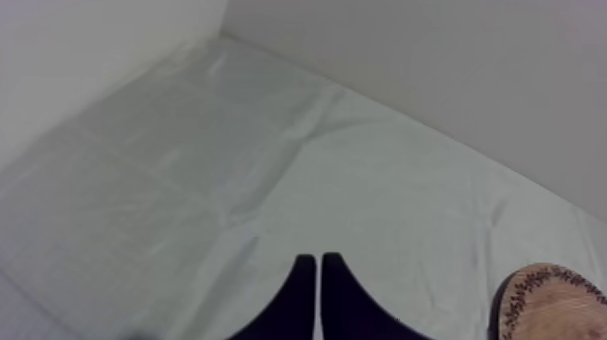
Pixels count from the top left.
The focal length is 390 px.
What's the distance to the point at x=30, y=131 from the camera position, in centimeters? Approximately 36.5 centimeters.
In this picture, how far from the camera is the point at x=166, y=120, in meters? Depth: 0.476 meters.
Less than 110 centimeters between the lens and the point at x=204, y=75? yep
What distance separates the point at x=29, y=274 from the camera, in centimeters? I'd estimate 26.2 centimeters.
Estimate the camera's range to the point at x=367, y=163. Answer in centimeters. 51.7 centimeters, roughly.
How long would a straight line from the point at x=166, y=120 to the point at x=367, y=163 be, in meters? 0.272 meters or so.
